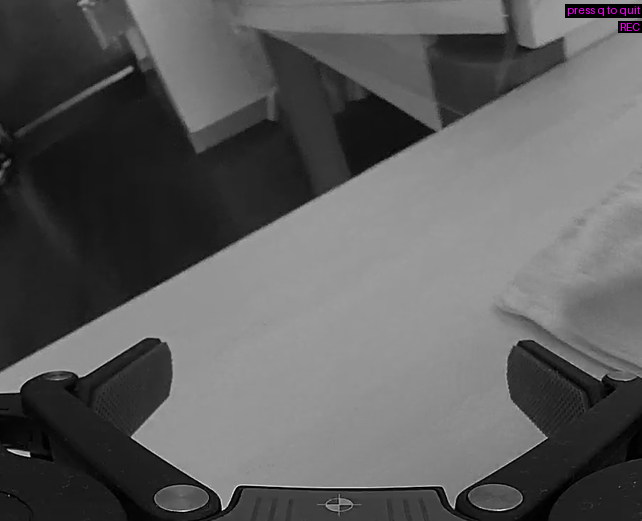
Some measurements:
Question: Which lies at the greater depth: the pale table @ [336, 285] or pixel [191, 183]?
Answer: pixel [191, 183]

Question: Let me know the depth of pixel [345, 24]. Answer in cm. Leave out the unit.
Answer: 39.3

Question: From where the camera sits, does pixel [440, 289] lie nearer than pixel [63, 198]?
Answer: Yes.

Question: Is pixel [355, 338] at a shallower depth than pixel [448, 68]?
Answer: Yes.

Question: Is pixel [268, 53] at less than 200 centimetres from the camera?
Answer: Yes.

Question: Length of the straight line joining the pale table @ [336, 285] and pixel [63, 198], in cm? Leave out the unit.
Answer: 210.2

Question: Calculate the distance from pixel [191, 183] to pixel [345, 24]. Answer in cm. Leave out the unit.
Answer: 145.0

